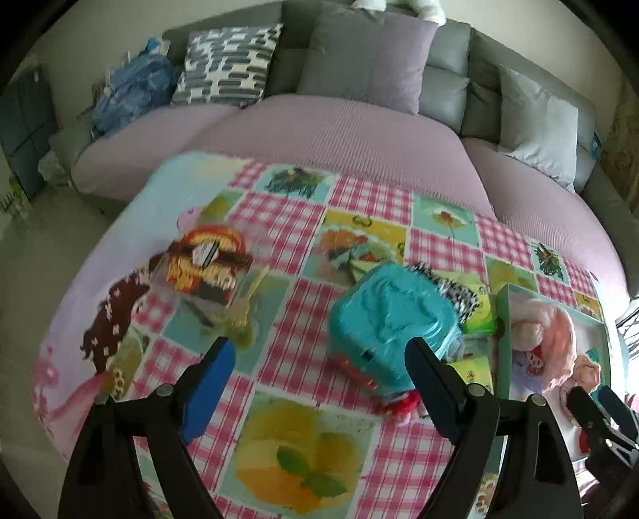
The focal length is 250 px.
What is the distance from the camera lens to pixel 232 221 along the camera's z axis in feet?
1.03

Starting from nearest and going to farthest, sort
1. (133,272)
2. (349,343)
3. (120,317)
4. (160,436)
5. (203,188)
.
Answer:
(160,436) < (349,343) < (120,317) < (133,272) < (203,188)

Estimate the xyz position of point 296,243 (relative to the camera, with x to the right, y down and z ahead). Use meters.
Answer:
(-0.027, -0.038, 0.297)

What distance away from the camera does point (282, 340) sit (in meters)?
0.23

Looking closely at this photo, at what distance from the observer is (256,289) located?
26.3cm

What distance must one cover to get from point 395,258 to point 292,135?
385mm

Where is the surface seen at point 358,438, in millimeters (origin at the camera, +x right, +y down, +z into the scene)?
(35, 144, 180)

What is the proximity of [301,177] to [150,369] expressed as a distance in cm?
34.5

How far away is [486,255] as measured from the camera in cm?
30.4

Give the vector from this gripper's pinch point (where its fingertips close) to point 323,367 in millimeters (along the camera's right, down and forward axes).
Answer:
(5, 52, 88)

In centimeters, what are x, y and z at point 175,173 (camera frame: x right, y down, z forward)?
(-27.3, -19.2, 38.2)

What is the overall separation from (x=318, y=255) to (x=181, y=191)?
26.7 centimetres

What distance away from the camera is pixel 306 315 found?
249 mm

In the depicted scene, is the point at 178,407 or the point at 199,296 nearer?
the point at 178,407

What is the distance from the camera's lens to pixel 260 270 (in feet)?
0.90

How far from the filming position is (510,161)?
0.54 metres

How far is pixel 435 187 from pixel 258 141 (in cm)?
38.4

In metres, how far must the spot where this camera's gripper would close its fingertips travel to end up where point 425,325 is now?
0.07

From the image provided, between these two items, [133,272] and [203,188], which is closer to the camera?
[133,272]

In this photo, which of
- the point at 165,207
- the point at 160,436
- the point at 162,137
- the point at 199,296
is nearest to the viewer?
the point at 160,436

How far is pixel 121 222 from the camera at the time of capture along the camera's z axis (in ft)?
1.02

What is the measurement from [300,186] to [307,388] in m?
0.28

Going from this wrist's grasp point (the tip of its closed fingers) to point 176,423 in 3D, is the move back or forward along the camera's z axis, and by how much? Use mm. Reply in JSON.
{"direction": "back", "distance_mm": 74}

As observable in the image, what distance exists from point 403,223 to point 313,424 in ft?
0.91

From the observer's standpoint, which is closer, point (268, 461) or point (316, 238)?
point (268, 461)

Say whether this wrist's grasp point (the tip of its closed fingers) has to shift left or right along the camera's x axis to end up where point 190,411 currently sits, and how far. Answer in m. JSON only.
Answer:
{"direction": "left", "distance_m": 0.042}

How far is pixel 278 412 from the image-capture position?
0.19 metres
